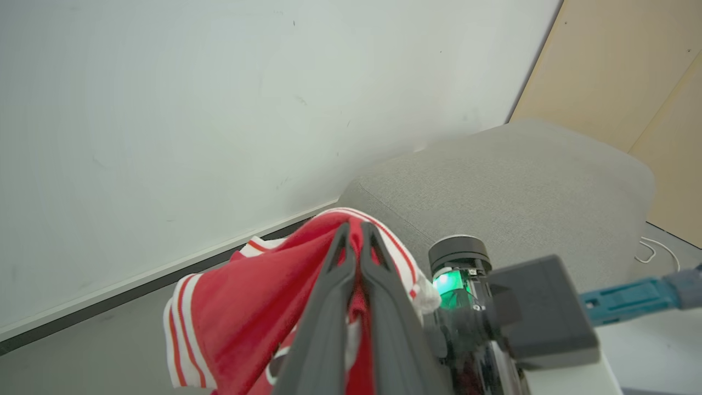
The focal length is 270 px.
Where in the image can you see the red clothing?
(246, 306)

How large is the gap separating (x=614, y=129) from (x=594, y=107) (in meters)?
0.122

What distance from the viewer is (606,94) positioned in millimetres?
1063

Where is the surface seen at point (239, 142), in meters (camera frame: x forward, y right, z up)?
(0.622, -0.263, 0.157)

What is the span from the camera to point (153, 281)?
0.661 meters

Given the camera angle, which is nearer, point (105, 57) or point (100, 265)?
point (105, 57)

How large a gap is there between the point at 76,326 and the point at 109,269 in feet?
0.536

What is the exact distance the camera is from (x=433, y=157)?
67.7 centimetres

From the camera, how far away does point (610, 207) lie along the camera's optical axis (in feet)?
1.879

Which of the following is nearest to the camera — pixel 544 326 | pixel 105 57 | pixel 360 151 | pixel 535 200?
pixel 544 326

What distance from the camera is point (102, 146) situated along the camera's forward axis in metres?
0.458

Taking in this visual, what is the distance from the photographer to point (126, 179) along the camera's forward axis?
51.2 centimetres

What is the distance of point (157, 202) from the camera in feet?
1.882

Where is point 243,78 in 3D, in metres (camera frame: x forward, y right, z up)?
(0.553, -0.227, 0.274)

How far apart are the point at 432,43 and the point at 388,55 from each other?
203 millimetres

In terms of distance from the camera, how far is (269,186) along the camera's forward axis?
74.7 cm

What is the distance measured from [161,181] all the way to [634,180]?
1.190 m

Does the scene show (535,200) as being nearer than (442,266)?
No
